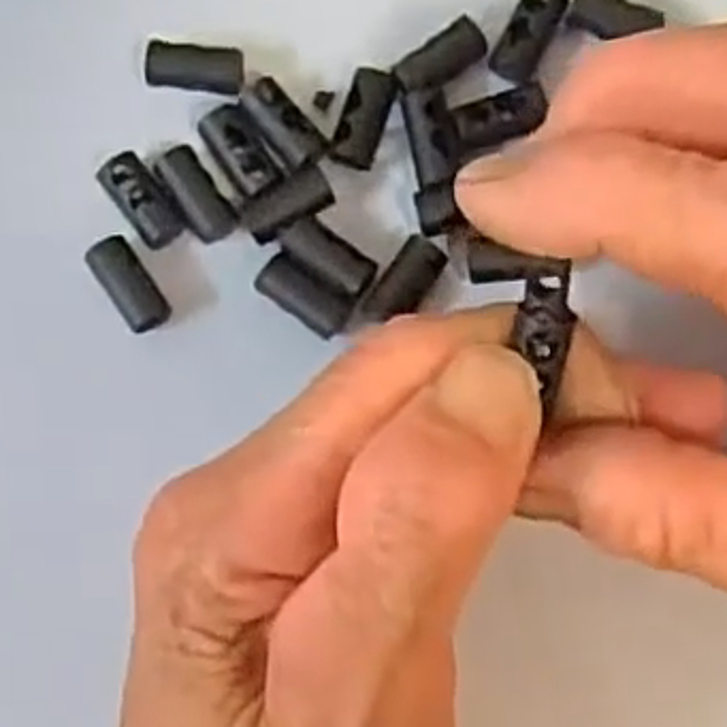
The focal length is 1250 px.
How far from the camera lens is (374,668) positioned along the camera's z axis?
163mm

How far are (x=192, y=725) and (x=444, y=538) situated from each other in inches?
1.77

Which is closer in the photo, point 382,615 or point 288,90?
point 382,615

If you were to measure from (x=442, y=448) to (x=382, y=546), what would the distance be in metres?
0.016

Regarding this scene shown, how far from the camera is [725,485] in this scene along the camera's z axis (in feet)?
0.591

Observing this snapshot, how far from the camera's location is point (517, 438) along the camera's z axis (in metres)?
0.178

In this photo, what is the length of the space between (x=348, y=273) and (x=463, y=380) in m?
0.064

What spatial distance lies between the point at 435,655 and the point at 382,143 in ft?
0.373

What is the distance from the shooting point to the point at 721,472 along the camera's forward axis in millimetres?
181

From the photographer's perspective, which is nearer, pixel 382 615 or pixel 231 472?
pixel 382 615

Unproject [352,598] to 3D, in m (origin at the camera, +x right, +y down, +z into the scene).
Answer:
(-0.001, 0.032, 0.167)

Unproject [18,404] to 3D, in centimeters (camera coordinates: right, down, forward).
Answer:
(-15.8, 1.9, 57.8)

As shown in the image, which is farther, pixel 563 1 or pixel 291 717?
pixel 563 1

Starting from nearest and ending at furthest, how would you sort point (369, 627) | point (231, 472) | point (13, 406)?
point (369, 627) → point (231, 472) → point (13, 406)

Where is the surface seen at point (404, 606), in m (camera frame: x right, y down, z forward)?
(0.005, 0.032, 0.165)

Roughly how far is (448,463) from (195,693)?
4.9cm

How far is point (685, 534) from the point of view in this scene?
0.591 feet

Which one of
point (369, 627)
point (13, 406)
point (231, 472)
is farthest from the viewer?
point (13, 406)

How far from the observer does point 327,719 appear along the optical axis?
0.164 meters

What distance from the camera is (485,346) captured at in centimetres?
18.2

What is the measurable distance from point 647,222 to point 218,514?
0.241 ft

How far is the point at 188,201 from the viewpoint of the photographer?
24.1 centimetres

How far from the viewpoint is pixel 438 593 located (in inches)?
6.59
